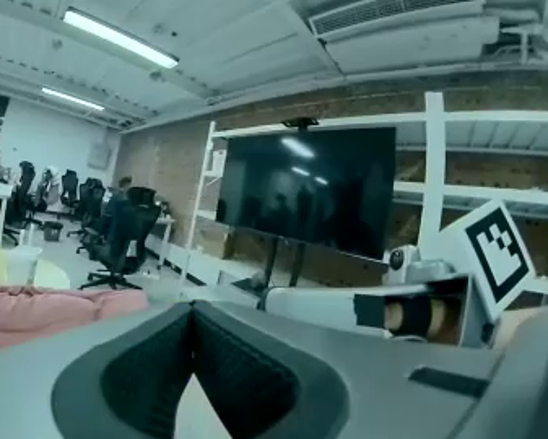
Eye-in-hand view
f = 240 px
**quick q: point (176, 291) farther from cam than point (285, 234)?**
Yep.

**Does point (126, 152) sit beyond the 7.6 feet mark from the camera?**
Yep.

**Given point (18, 275) and point (259, 282), return the one farther from the camera.**
Point (259, 282).

**Determine whether point (47, 117) or point (174, 57) is closer to the camera.**
Point (174, 57).

